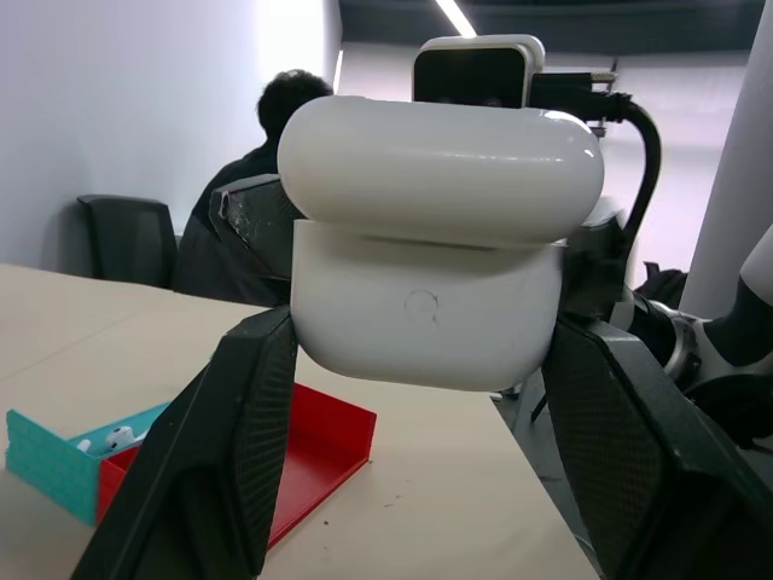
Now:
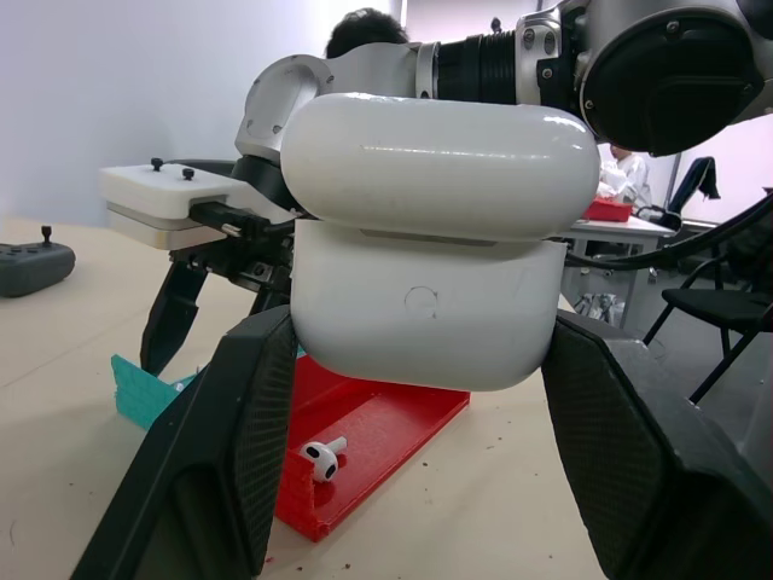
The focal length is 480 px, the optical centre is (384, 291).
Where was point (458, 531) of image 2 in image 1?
out of view
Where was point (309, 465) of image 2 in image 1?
hidden
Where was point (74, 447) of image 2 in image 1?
out of view
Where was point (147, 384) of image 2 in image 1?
[45, 441]
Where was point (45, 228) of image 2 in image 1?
out of view
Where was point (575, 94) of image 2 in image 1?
hidden
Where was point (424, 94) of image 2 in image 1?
hidden
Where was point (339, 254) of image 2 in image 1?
moved
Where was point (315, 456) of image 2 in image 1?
hidden
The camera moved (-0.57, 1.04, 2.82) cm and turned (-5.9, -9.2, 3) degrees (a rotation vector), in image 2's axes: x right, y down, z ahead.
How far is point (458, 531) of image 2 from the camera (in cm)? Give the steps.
Same point in image 1: out of view, so can't triangulate
Estimated depth ≈ 21.4 cm
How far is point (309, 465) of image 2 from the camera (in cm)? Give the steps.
Same point in image 1: hidden, so can't triangulate
Estimated depth ≈ 19.0 cm
